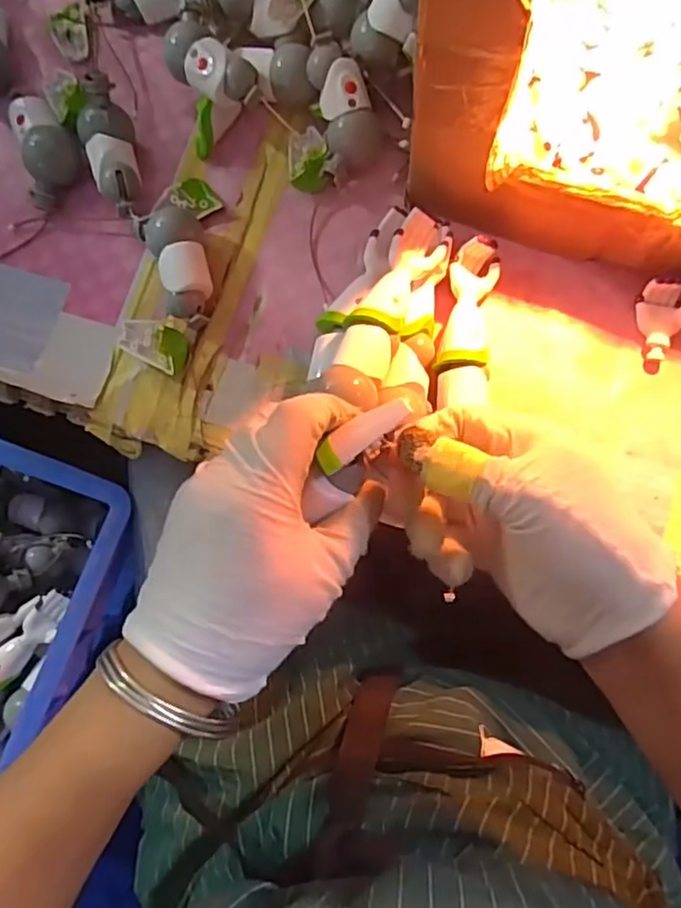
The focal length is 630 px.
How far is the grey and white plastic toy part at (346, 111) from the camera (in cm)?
41.0
